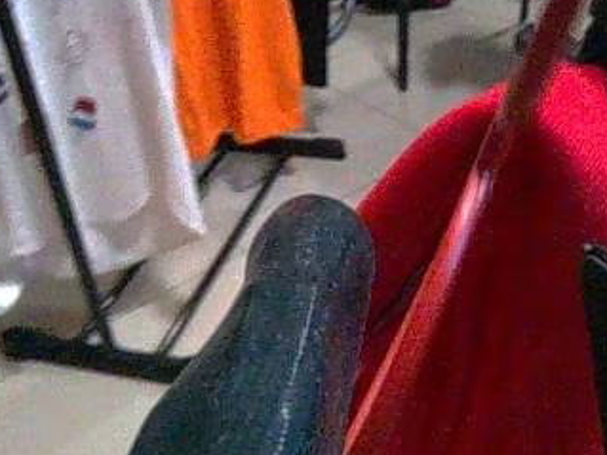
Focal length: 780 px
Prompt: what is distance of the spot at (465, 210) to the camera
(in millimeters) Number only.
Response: 123

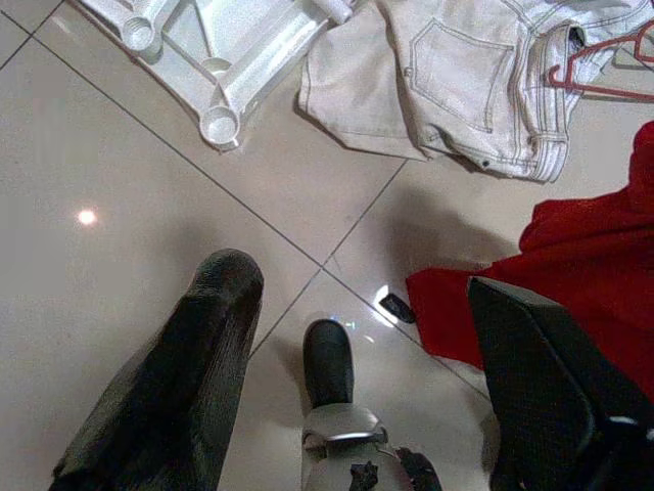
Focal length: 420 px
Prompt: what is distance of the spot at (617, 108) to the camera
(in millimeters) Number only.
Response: 644

